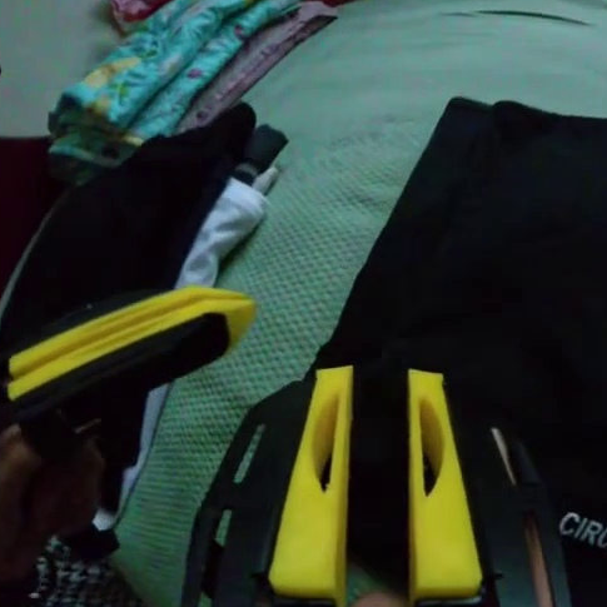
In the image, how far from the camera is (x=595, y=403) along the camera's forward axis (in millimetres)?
120

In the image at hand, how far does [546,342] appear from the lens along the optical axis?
0.472 feet

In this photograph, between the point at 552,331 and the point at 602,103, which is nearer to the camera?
the point at 552,331

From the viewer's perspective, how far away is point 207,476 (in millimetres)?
229

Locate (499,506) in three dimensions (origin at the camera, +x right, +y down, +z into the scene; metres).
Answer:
(0.041, 0.042, 0.058)

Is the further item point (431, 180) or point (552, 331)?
point (431, 180)

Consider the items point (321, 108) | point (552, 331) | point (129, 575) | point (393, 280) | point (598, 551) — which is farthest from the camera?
point (321, 108)

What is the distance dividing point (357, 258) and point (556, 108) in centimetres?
23.5

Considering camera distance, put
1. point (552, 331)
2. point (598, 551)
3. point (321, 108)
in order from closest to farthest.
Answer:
1. point (598, 551)
2. point (552, 331)
3. point (321, 108)

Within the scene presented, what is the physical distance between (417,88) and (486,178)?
207 millimetres

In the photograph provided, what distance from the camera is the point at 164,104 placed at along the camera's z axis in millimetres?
506

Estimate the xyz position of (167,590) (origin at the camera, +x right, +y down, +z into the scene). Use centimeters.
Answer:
(-12.7, 21.8, 21.6)

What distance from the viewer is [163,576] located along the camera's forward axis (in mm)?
222

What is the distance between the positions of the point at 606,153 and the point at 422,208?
137 mm

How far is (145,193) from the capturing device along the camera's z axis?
0.964ft

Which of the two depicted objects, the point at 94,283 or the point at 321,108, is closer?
the point at 94,283

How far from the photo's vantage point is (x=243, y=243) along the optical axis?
30.6cm

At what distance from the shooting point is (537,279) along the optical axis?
159mm

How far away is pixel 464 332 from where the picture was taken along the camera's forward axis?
0.17 m

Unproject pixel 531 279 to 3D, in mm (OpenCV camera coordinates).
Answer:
(117, -18, 160)

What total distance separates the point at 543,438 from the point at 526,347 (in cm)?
4.7

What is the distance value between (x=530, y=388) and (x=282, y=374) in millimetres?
149

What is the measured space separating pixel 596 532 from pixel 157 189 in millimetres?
375
